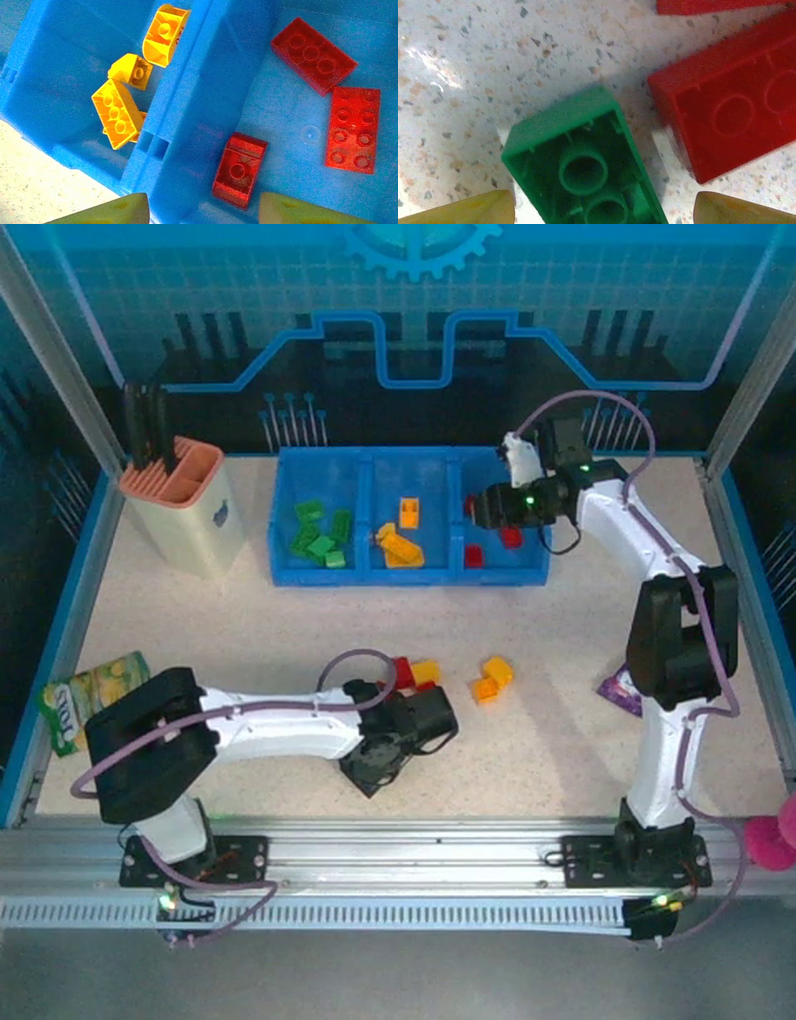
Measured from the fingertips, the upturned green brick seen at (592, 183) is 2.3 cm away.
